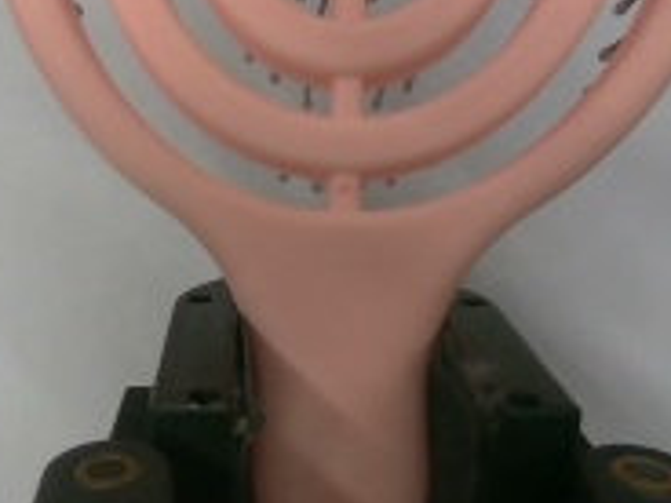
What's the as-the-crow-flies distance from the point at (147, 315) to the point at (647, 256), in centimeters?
I'd say 9.9 centimeters.
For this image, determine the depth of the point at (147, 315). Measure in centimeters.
14.9 centimeters from the camera.
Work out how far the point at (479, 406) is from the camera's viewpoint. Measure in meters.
Estimated at 0.075 meters.
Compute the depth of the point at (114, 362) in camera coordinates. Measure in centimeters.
Close to 14.6 centimeters.
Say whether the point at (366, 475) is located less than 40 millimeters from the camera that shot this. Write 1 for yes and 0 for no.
0
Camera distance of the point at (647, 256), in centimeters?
Approximately 16.5 centimeters.
